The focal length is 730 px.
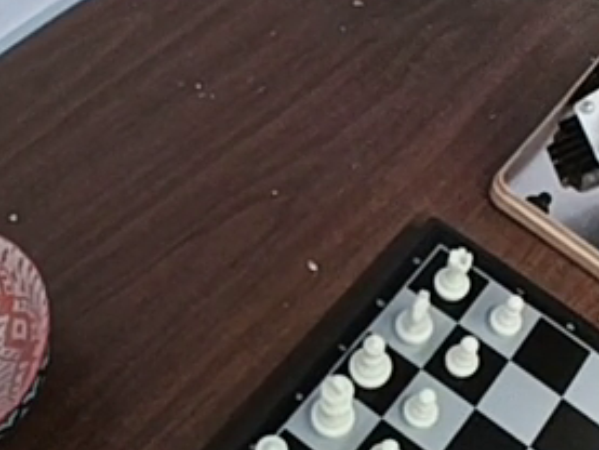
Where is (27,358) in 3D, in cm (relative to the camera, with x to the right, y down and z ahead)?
(-13.2, 6.1, 33.0)

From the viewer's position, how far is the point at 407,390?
0.330m

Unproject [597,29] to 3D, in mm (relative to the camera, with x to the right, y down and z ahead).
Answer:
(222, -152, 507)

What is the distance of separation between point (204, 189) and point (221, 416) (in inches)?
5.42

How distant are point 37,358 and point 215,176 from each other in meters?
0.162

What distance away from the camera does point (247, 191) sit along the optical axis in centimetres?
41.6

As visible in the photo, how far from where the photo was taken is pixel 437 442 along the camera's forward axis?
1.031 ft

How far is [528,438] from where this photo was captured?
12.41 inches

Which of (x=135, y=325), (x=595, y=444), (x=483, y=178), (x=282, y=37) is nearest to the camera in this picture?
(x=595, y=444)

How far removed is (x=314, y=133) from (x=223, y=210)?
0.077 meters

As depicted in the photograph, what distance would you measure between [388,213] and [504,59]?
160 millimetres

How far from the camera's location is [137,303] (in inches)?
14.79

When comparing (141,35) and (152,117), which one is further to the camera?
(141,35)

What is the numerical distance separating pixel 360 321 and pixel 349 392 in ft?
0.205

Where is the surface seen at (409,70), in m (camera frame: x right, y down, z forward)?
(0.072, -0.103, 0.474)

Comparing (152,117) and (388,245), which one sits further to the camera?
(152,117)

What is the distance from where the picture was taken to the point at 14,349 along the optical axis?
34.6 centimetres

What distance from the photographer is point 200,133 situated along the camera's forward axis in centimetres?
44.3

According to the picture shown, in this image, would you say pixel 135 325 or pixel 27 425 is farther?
pixel 135 325

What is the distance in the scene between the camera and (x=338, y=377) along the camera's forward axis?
30.1cm

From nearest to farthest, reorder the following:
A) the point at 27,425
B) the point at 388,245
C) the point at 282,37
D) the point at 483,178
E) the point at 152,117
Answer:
the point at 27,425, the point at 388,245, the point at 483,178, the point at 152,117, the point at 282,37

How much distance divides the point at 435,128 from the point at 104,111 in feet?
0.685

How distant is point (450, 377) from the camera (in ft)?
1.094
